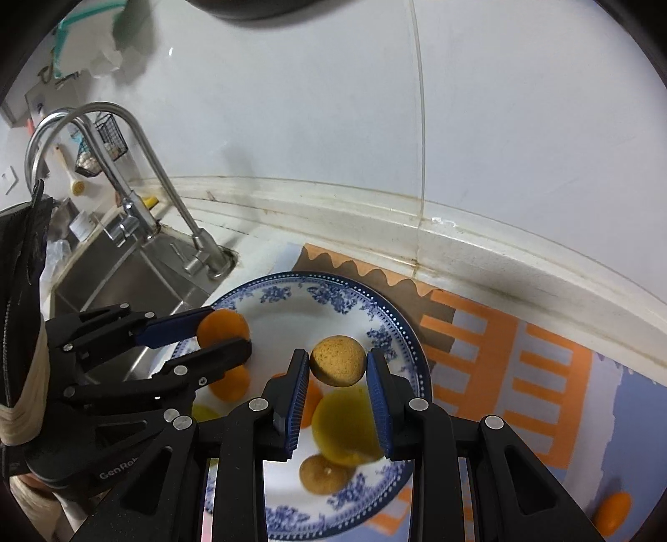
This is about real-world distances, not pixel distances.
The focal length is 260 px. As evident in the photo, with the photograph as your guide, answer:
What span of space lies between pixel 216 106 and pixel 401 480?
370 millimetres

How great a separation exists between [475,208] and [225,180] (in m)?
0.309

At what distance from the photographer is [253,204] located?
30.1cm

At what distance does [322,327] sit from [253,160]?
20.3 centimetres

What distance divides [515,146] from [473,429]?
161mm

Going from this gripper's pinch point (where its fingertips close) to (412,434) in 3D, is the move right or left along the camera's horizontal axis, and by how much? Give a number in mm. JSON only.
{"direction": "right", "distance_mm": 22}

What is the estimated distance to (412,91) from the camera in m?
0.127

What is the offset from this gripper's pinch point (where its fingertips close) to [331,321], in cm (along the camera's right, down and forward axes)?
(-0.6, -0.9, 7.4)

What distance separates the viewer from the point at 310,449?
14.6cm

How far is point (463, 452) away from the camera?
0.061 m

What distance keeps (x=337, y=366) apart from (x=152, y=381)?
0.085 meters

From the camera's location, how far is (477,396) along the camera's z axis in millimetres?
149

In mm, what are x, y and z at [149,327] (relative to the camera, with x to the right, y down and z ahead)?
(-114, 25, 124)

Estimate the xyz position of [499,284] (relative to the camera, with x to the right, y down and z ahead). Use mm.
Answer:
(140, -2, 190)

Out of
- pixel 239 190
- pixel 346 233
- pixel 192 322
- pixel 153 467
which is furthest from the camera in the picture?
pixel 239 190

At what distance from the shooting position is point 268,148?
9.13 inches

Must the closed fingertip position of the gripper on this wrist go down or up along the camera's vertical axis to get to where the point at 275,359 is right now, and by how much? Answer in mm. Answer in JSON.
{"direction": "down", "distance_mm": 21}

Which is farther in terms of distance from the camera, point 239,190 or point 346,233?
point 239,190

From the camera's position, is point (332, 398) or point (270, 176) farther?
point (270, 176)

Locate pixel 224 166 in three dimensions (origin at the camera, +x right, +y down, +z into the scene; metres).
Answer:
(-0.151, -0.160, 0.293)

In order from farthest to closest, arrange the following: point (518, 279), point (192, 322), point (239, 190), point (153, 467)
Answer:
point (239, 190) → point (518, 279) → point (192, 322) → point (153, 467)

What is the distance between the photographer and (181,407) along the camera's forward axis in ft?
0.291

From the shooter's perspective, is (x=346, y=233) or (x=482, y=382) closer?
(x=482, y=382)

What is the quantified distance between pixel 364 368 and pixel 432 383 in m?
0.082

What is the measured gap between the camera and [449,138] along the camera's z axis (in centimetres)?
14.1

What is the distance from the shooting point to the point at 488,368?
0.519 ft

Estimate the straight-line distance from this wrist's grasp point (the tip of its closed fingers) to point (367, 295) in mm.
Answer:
82
